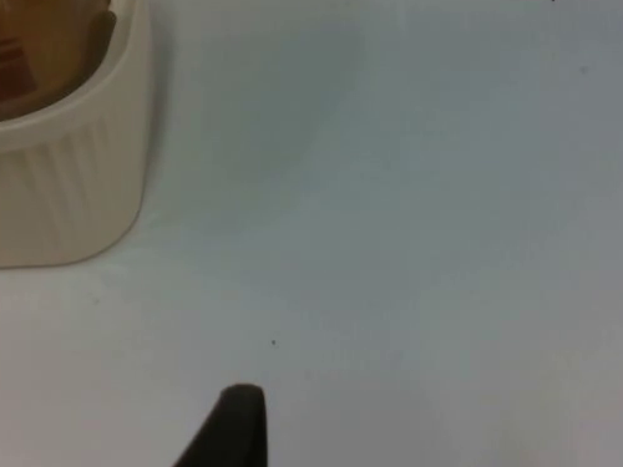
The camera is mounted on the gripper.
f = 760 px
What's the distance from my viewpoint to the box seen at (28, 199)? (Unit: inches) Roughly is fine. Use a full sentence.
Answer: Measured from the camera, the box seen at (28, 199) is 16 in away.
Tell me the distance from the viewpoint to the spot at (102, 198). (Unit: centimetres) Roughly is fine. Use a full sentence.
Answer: From where the picture was taken, the spot at (102, 198) is about 44 cm away.
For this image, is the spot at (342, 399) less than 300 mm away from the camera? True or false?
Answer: False.
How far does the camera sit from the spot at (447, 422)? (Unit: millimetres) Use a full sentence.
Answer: In camera coordinates, the spot at (447, 422) has a depth of 403 mm.
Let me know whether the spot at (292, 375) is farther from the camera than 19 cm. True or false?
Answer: True.
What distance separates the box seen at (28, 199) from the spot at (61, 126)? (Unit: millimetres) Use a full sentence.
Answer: The direct distance between the box seen at (28, 199) and the spot at (61, 126) works out to 61 mm.
